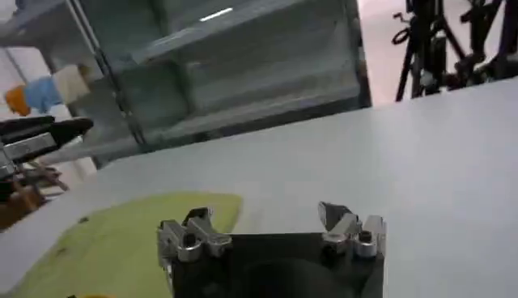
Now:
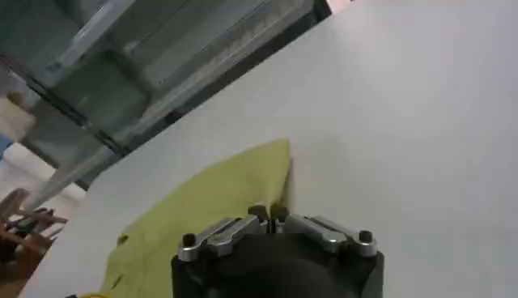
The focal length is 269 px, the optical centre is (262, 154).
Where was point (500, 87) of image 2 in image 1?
[465, 222]
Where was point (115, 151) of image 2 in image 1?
[139, 144]
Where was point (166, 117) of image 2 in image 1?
[196, 134]
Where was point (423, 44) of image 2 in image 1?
[424, 162]
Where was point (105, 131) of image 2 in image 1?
[139, 125]
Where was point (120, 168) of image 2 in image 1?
[136, 160]
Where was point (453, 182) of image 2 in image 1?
[393, 284]
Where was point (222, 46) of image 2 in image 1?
[269, 95]
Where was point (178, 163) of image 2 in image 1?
[185, 177]
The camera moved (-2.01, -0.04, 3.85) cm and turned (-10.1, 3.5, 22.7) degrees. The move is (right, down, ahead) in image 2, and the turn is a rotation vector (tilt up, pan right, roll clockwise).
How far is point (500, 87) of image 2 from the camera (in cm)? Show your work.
Same point in image 1: (465, 222)
Lens distortion: small
Without the rotation = (465, 222) rotated by (10.1, -3.5, -22.7) degrees = (441, 97)
Parallax in x = 441 − 500 = -59 px
Pixels from centre = 441 − 262 = 179 px
Depth = (focal length × move right − pixels from centre × move ahead) ÷ parallax = (269 × (-2.01) − 179 × 3.85) ÷ (-59) = (-540.69 − 689.15) ÷ (-59) = -1229.84 ÷ (-59) = 20.8 cm
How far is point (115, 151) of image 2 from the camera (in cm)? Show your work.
Same point in image 1: (139, 144)
Lens distortion: small
Without the rotation = (139, 144) rotated by (10.1, -3.5, -22.7) degrees = (115, 150)
Parallax in y = 150 − 151 = -1 px, too small to triangulate
Depth by eye ≈ 112.5 cm
